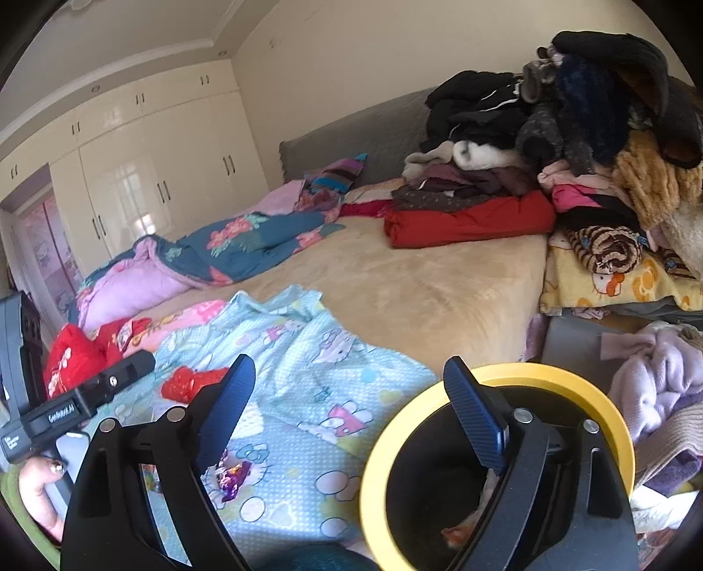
- the surface at (182, 184) observed depth: 2285 mm.
- nearest to cam (the surface at (143, 143)|the surface at (550, 364)): The surface at (550, 364).
- the surface at (443, 430) z distance from camera: 249 mm.
